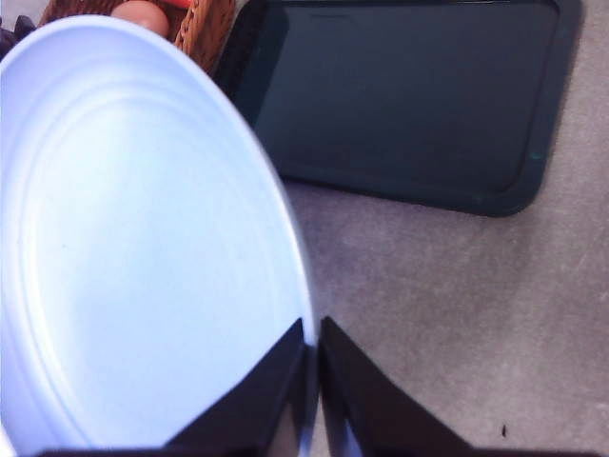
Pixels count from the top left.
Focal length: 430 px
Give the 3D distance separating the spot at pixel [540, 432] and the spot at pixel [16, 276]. 26.4 cm
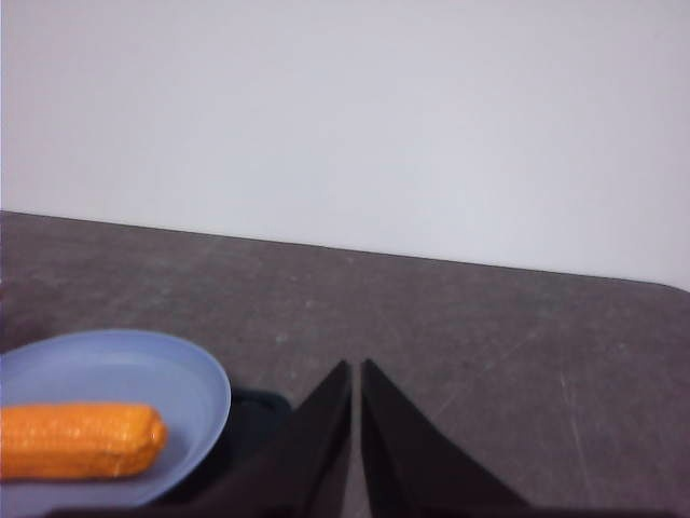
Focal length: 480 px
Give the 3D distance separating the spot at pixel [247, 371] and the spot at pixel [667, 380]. 42.2 cm
